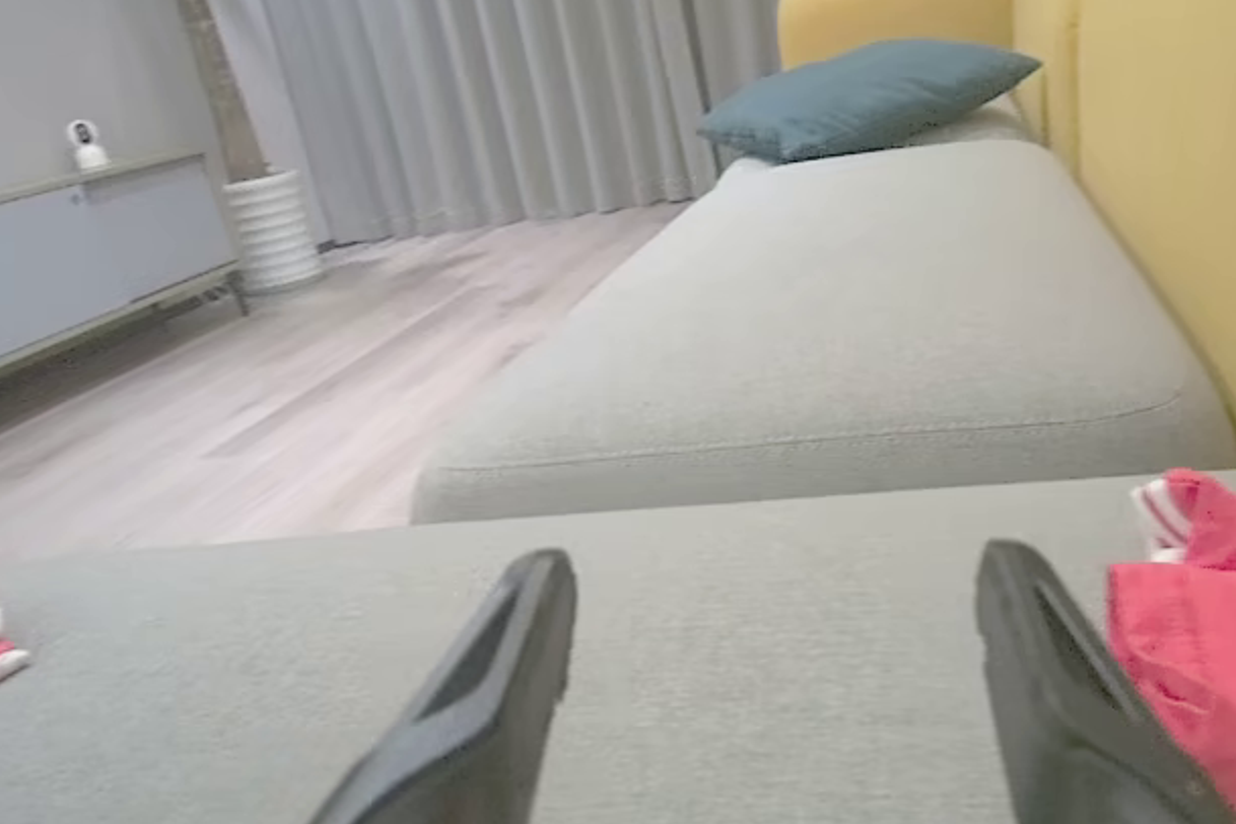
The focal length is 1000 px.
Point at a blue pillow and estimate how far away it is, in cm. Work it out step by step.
Position in the image: (847, 106)
Endpoints: (723, 144), (1014, 53)
Apparent size = sqrt((1014 - 723)^2 + (144 - 53)^2) = 305 px
Physical size: about 51.8 cm
Depth = focal length * physical size / apparent size = 1000 * 51.8 / 305 = 169.8 cm
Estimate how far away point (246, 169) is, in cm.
333.8
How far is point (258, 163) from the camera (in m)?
3.375
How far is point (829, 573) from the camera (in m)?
0.375
